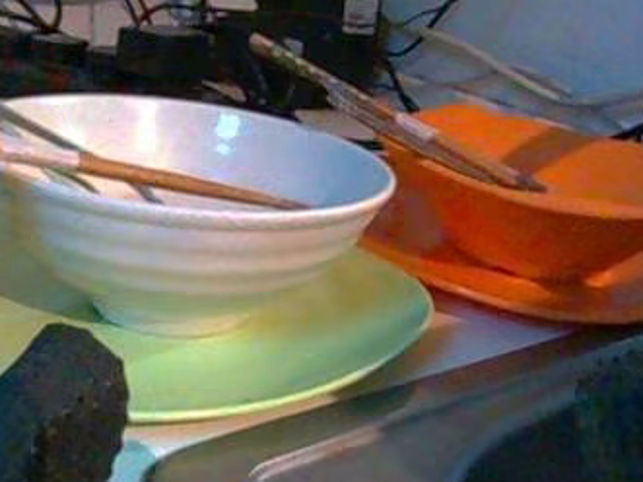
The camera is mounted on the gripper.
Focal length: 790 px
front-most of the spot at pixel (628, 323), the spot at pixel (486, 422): the spot at pixel (486, 422)
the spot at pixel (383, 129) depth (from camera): 43 cm
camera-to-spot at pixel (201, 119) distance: 36 cm
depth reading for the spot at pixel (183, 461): 23 cm
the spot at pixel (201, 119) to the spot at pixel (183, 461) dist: 18 cm
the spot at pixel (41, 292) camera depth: 30 cm
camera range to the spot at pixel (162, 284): 26 cm
